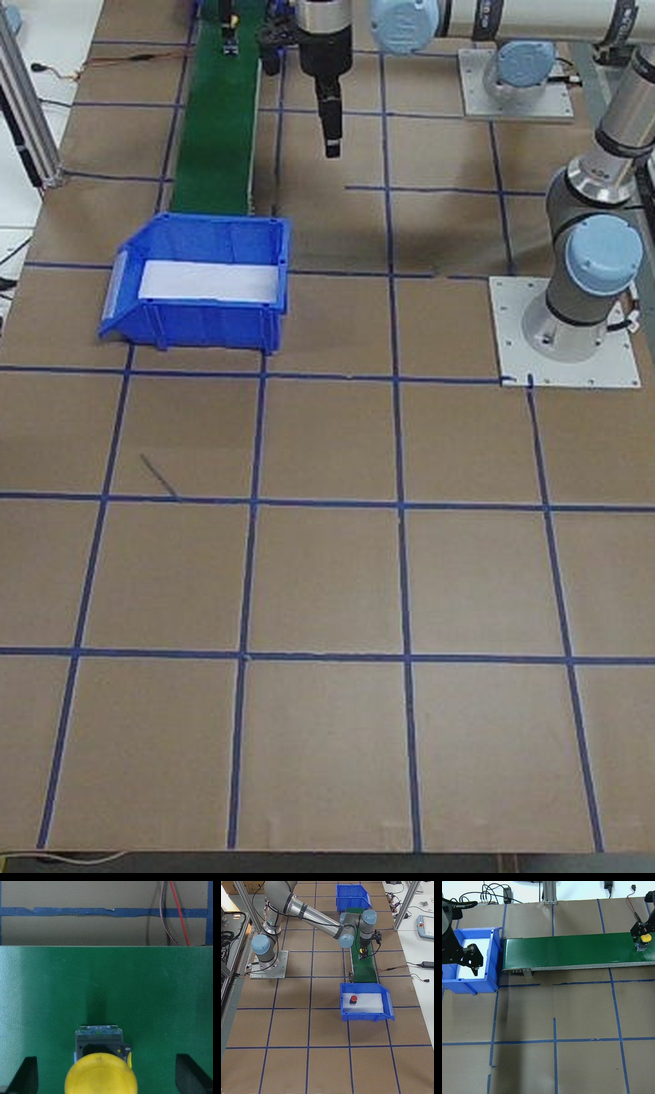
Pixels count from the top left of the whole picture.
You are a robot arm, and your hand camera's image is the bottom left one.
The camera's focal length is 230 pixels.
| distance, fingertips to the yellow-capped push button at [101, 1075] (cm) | 2.3 |
